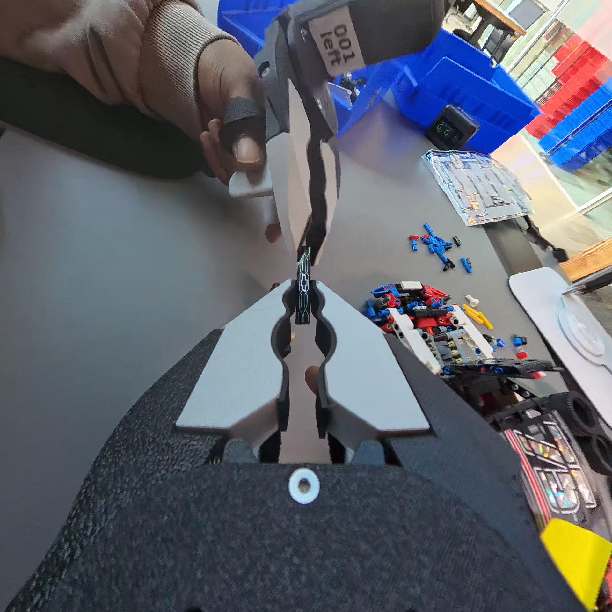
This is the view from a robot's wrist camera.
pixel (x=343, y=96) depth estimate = 42.3 centimetres
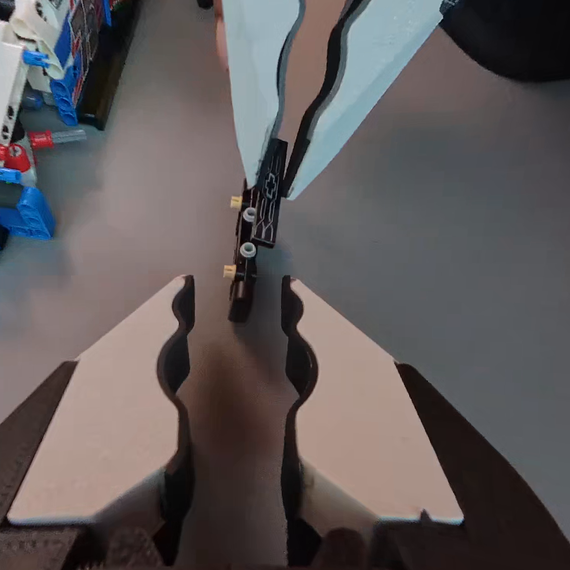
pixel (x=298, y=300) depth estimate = 12.0 centimetres
